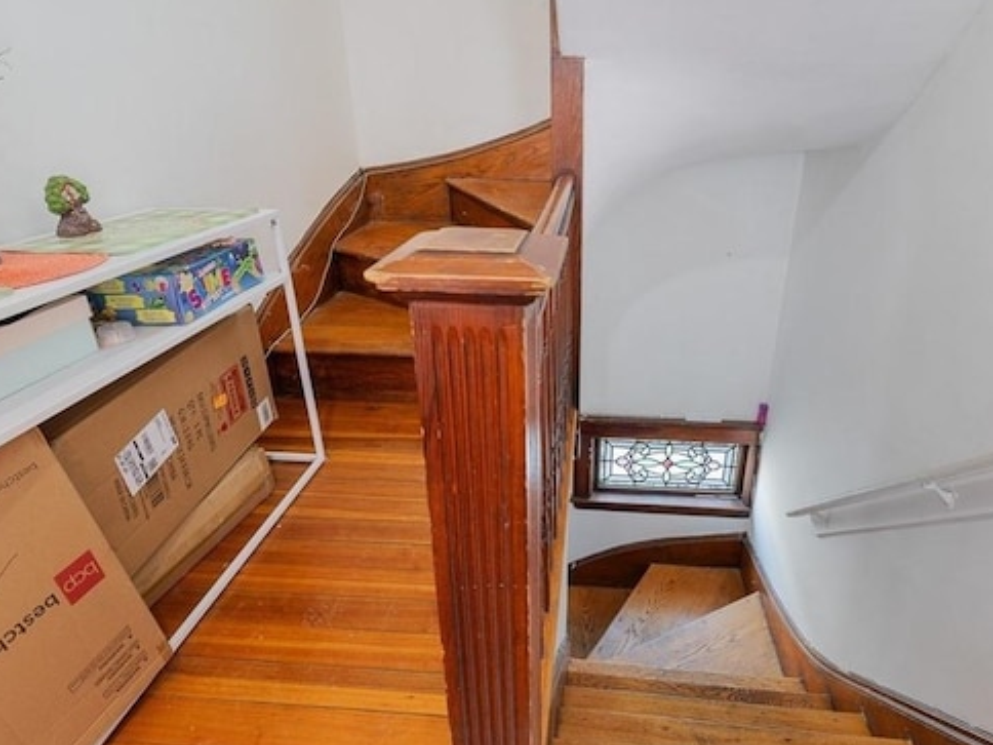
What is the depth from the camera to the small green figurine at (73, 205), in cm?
126.7
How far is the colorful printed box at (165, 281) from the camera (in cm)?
126.8
